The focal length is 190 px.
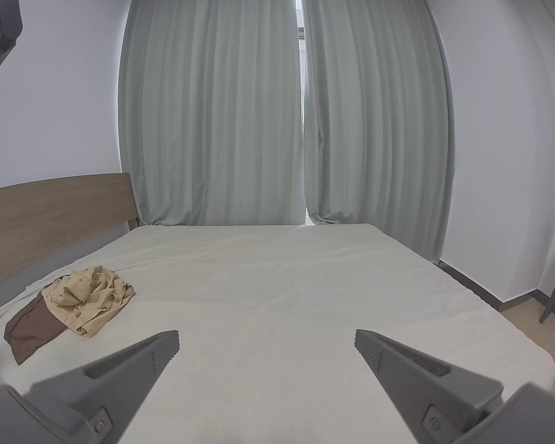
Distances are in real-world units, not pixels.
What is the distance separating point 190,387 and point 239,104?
4.985 feet

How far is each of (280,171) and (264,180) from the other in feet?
0.427

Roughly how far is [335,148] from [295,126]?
0.320 m

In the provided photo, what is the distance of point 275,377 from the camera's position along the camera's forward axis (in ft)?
0.965

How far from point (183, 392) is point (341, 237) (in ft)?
3.549

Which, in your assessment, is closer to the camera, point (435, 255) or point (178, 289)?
point (178, 289)

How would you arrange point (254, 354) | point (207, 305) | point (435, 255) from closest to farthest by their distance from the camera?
point (254, 354) → point (207, 305) → point (435, 255)

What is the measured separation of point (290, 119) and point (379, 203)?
94.6cm

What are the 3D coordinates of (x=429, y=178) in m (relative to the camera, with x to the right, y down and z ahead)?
(1.269, -0.378, 1.333)

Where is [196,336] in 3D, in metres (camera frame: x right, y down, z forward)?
(-0.197, 0.279, 0.394)

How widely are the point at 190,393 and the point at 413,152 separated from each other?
1839mm

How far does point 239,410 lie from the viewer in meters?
0.227

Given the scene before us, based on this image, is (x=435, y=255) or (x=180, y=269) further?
(x=435, y=255)

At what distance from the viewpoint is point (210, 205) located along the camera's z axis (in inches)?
56.85

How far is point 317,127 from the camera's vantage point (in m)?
1.280

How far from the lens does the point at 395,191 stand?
138.8cm

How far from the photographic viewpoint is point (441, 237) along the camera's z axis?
4.697 ft

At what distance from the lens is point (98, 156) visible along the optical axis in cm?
105.0

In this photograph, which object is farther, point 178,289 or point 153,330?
point 178,289

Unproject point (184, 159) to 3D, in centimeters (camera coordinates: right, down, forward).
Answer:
(-70.8, -49.1, 133.7)

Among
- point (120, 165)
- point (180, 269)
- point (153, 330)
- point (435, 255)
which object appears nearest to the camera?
point (153, 330)

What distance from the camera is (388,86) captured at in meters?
1.188

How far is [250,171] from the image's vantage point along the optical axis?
1.393 m
